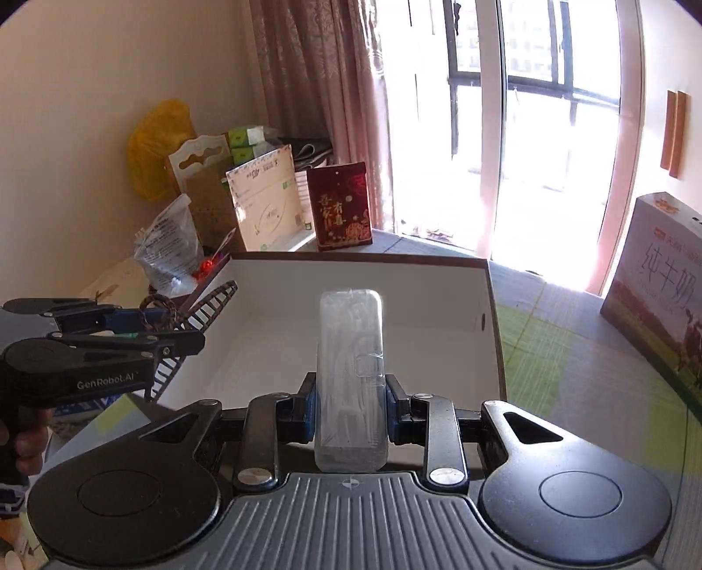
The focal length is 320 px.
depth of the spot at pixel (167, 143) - 118 centimeters
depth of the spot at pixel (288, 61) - 140 centimeters
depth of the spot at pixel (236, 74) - 151 centimeters
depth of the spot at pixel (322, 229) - 60 centimeters
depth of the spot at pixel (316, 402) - 11 centimeters
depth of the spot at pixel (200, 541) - 4 centimeters
